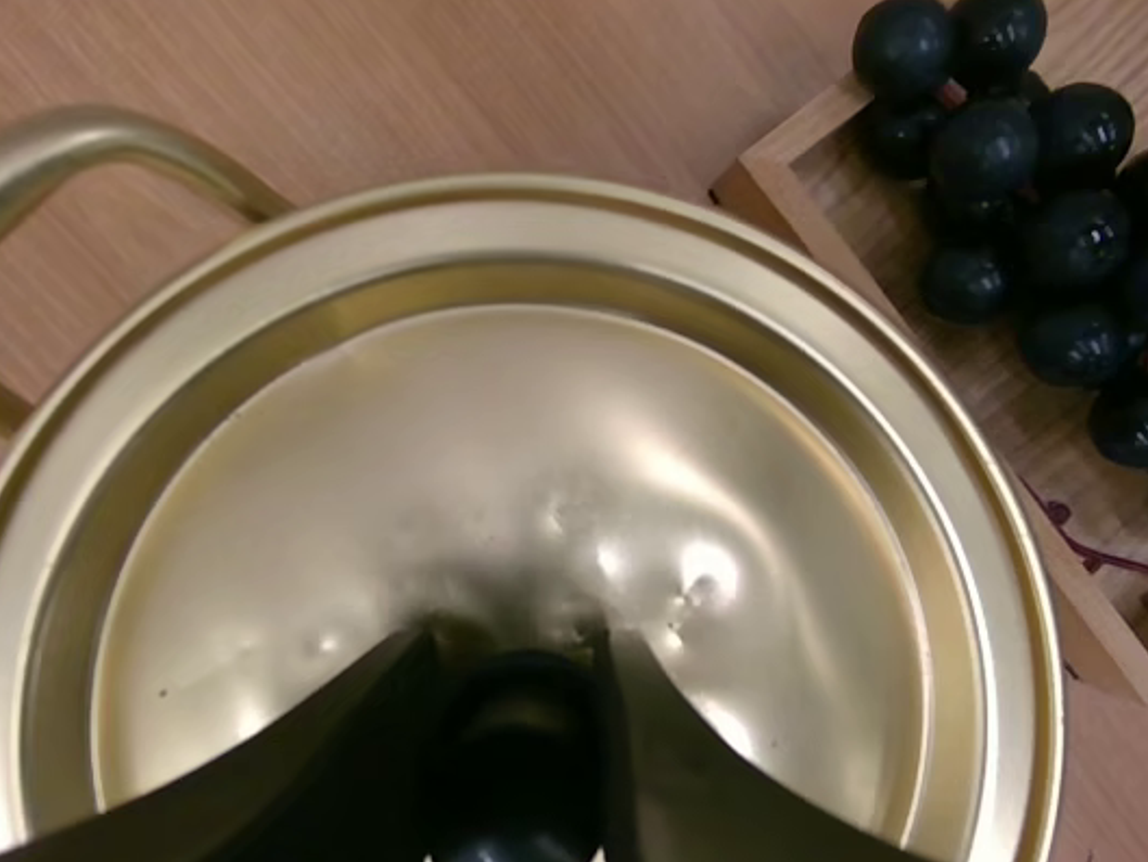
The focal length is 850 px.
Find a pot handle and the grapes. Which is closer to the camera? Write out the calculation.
Pot handle: pixel (33, 161), depth ≈ 10.2 cm
Grapes: pixel (1086, 272), depth ≈ 16.9 cm
Compare the depths: 10.2 < 16.9
Closer: pot handle
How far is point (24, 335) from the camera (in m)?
0.187
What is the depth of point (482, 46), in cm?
19.8
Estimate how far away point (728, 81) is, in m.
0.206
